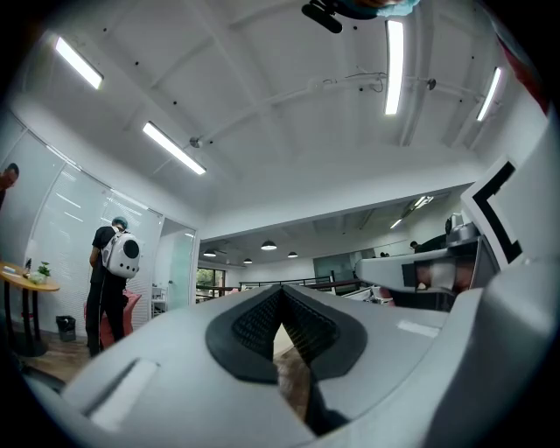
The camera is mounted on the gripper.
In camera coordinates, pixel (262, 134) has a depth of 2.4m.
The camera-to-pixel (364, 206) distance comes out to 2.1m.
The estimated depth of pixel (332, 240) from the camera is 6.9m.
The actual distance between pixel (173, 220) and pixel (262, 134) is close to 2.7m.
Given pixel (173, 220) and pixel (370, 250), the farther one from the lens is pixel (370, 250).
